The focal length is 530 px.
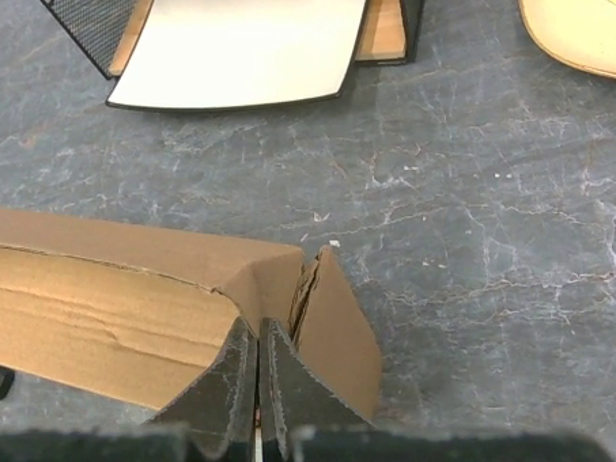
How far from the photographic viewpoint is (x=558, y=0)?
39.1cm

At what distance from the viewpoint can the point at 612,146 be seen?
352 millimetres

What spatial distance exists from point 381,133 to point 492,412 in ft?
0.686

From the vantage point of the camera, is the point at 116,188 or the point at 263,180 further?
the point at 116,188

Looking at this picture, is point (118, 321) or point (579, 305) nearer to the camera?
point (118, 321)

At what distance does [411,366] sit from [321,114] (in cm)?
21.0

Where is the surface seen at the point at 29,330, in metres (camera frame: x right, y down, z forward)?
(-0.113, 0.041, 0.206)

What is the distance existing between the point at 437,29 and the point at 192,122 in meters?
0.215

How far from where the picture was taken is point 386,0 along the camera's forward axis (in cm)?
43.4

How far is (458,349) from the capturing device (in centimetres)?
32.2

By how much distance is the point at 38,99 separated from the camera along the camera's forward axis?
549mm

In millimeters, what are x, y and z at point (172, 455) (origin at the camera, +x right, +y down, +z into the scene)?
(-9, 14, 32)

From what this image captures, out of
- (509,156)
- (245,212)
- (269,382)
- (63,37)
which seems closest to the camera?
(269,382)

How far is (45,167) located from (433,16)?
375 millimetres

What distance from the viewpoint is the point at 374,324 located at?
0.344m

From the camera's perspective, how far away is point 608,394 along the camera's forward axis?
292 millimetres

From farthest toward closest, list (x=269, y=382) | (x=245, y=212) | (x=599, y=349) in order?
1. (x=245, y=212)
2. (x=599, y=349)
3. (x=269, y=382)

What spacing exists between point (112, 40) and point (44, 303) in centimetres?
38.7

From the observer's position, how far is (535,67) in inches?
15.46

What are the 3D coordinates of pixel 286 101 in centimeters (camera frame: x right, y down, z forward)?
(-1.7, -9.6, 39.9)

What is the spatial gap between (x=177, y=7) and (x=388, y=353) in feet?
1.212

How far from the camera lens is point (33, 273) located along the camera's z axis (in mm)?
219

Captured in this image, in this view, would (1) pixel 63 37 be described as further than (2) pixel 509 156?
Yes
